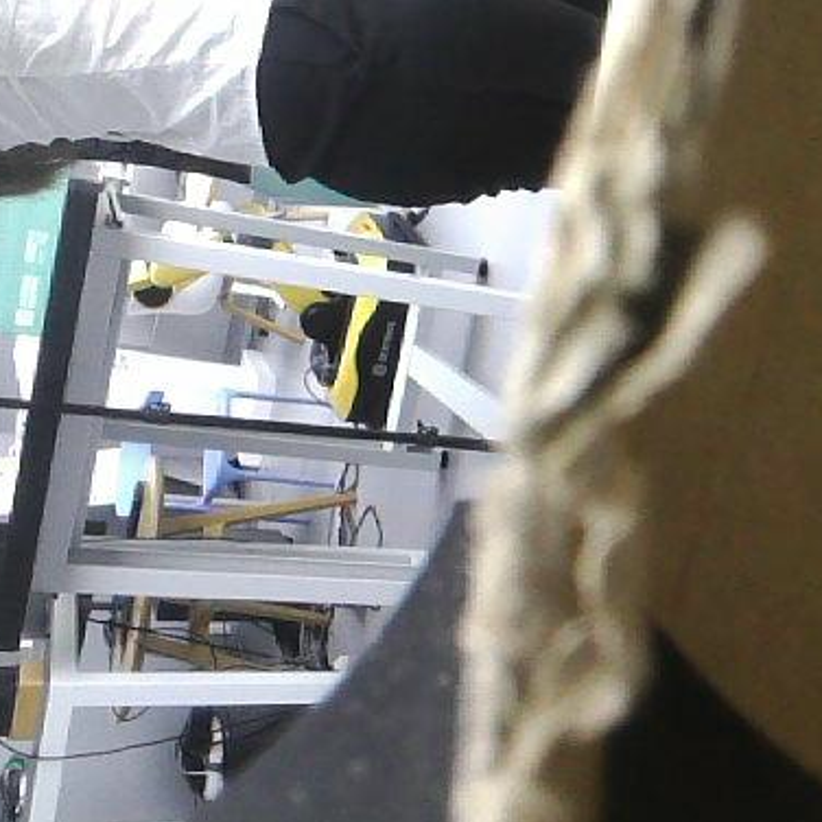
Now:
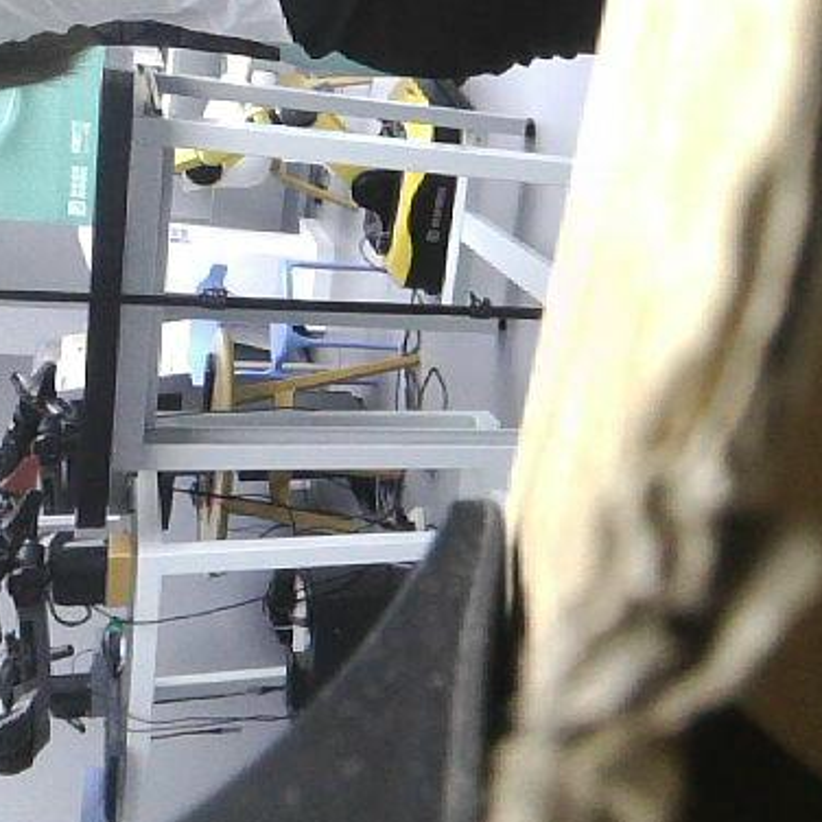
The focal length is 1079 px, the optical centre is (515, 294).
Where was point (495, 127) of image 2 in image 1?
[448, 265]
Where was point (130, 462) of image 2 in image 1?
[51, 582]
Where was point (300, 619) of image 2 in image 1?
[215, 764]
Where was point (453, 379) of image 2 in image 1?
[389, 518]
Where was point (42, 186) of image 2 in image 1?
out of view
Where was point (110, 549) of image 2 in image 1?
[21, 676]
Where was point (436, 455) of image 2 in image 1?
[368, 589]
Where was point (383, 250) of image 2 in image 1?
[328, 382]
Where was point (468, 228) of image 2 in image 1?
[417, 362]
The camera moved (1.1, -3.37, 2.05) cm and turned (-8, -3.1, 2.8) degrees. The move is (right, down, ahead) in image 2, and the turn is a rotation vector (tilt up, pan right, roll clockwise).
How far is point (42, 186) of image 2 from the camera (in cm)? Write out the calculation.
Same point in image 1: out of view, so can't triangulate
Estimated depth ≈ 177.0 cm
